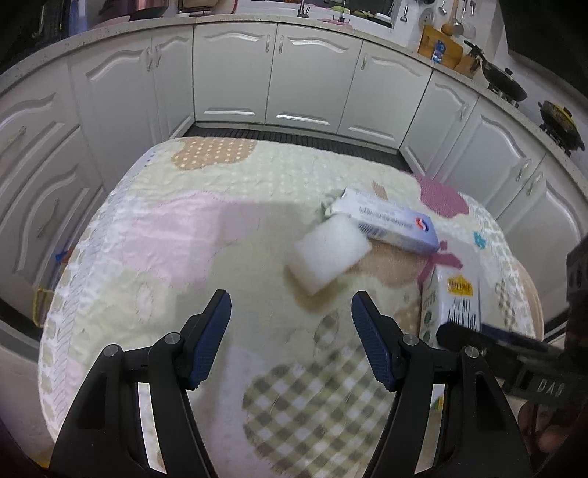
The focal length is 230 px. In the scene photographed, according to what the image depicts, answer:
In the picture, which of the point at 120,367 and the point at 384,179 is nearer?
the point at 120,367

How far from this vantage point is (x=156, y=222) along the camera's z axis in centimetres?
18.5

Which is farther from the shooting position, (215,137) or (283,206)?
(215,137)

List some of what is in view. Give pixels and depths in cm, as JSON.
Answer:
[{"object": "long white-and-blue box", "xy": [390, 224], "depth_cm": 18.9}, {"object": "dark floor strip", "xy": [294, 138], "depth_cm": 129.4}, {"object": "white foam block", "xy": [328, 254], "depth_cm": 15.3}, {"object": "quilt-covered table", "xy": [206, 235], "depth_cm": 18.5}]

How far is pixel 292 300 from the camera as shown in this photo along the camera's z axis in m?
0.162

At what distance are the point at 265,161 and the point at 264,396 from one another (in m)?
0.234

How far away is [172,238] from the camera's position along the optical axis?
178mm

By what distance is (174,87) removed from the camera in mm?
817

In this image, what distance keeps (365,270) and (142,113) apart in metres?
0.934

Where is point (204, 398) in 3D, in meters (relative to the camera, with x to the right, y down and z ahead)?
(-0.055, 0.100, 0.110)

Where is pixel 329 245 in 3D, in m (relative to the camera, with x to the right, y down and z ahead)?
(0.027, 0.003, 0.157)

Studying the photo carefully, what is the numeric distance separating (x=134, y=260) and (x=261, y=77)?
4.157 feet

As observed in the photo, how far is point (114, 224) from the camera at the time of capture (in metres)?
0.175

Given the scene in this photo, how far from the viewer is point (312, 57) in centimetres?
92.3

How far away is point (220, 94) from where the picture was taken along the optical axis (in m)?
1.089

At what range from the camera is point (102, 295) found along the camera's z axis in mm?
134

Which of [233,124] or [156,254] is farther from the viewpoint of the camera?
[233,124]
